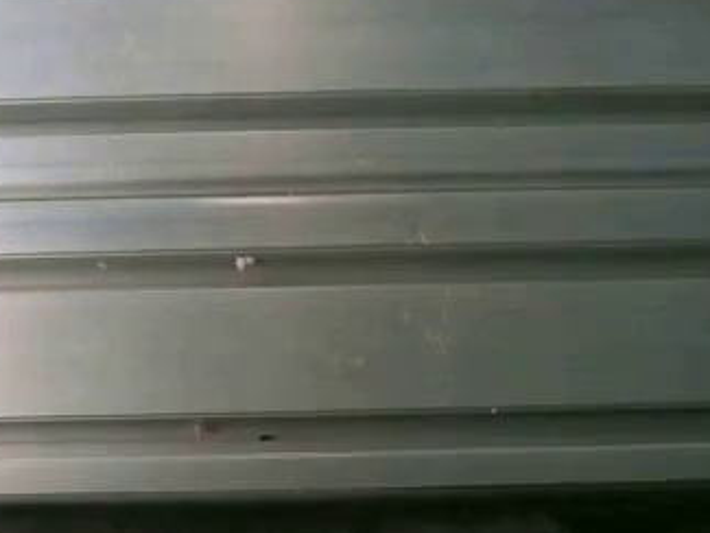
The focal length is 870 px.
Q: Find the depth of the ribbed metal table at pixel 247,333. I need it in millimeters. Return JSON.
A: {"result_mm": 213}
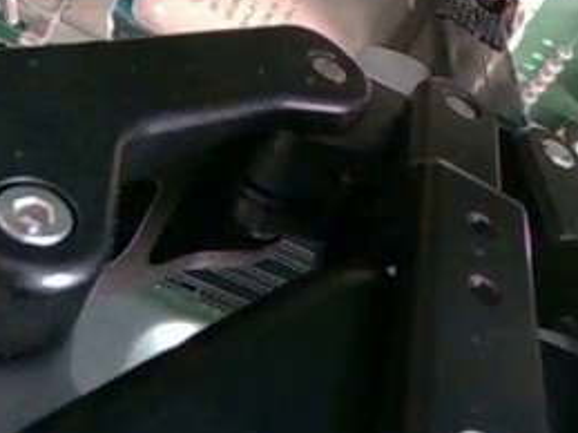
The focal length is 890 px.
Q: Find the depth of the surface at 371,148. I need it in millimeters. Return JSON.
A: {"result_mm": 113}
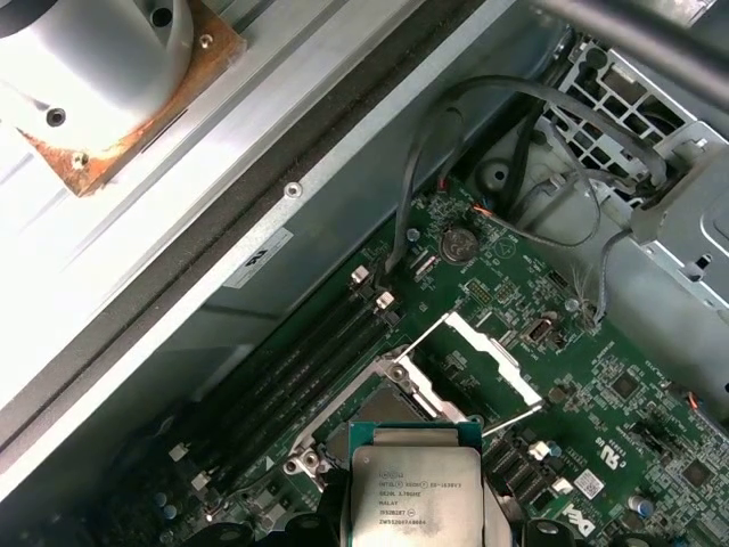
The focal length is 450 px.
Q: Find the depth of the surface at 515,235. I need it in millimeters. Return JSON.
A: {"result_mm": 269}
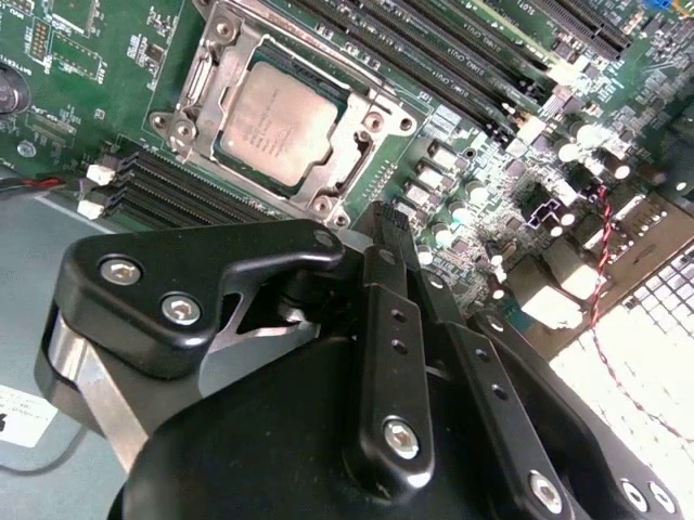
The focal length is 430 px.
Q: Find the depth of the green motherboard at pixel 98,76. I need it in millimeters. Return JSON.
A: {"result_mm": 183}
